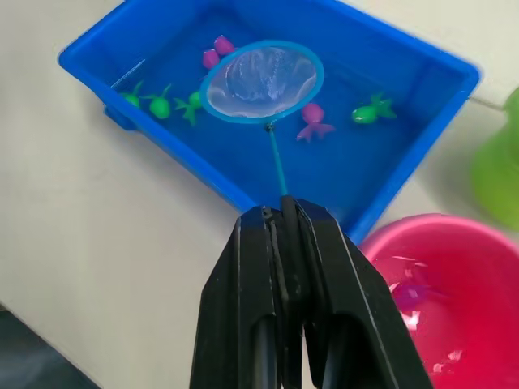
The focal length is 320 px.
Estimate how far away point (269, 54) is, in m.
0.198
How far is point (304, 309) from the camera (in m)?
0.063
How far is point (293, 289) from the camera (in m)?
0.063
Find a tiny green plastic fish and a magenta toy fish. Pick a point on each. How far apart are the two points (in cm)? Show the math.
Tiny green plastic fish: at (365, 115), depth ~ 28.5 cm
Magenta toy fish: at (316, 119), depth ~ 29.0 cm
Gap in the image plane ~ 4.3 cm
Depth gap = 29.0 - 28.5 = 0.5 cm
Distance = sqrt(gap in the image plane**2 + depth gap**2) = sqrt(4.3**2 + 0.5**2) = 4.3 cm
